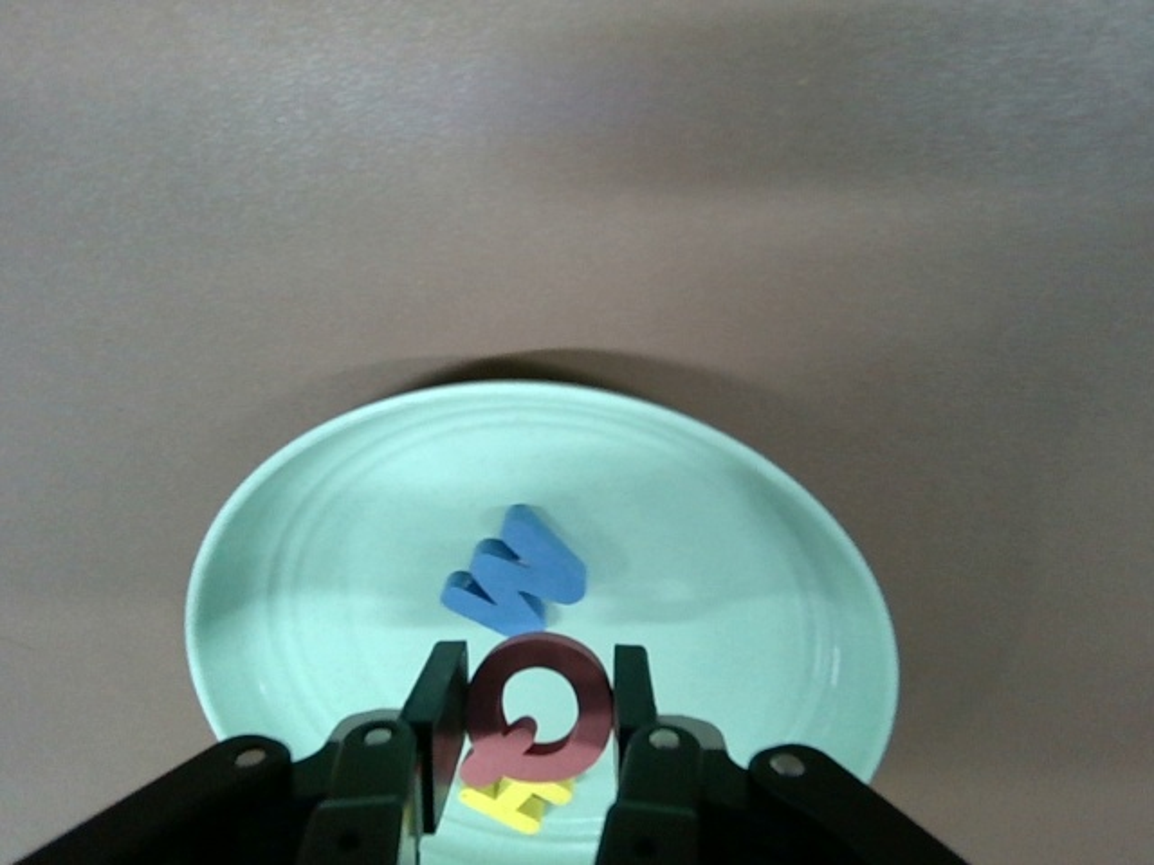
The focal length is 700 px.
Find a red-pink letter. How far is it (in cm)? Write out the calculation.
Pixel: (507, 752)
Opposite edges: (537, 633), (537, 781)
Apparent size = 781 − 633 = 148 px
Actual size ≈ 3.2 cm
Depth = focal length × actual size ÷ apparent size = 700 × 3.2 ÷ 148 = 15.1 cm
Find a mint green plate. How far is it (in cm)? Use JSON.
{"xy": [723, 572], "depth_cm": 20.2}
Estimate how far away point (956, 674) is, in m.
0.220
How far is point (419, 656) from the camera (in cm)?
22.5
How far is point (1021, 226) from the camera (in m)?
0.161
